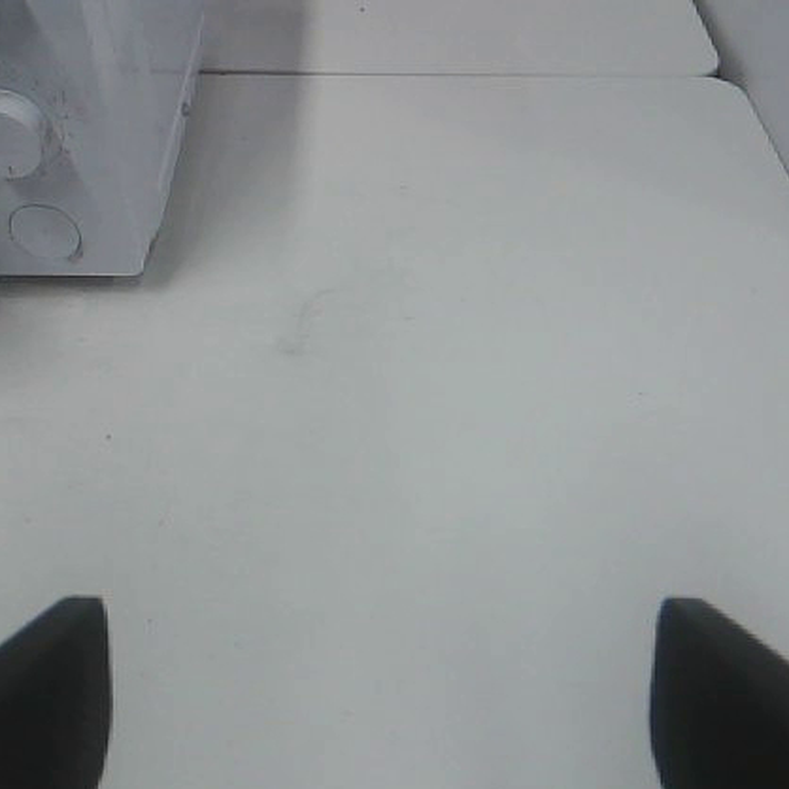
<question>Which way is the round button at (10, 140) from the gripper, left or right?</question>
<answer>left</answer>
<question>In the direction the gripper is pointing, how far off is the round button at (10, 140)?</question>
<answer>351 mm</answer>
